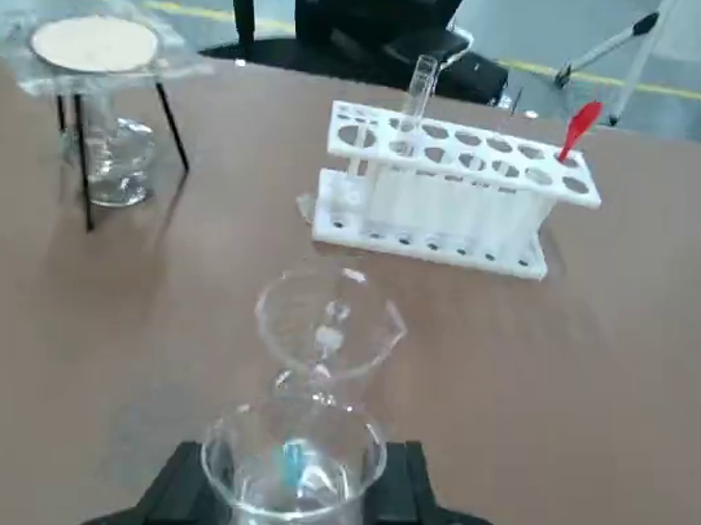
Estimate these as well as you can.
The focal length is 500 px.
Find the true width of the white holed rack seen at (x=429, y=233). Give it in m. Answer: 0.117 meters
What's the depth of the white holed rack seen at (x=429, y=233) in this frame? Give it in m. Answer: 0.470 meters
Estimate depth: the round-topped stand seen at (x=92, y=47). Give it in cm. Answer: 34.7 centimeters
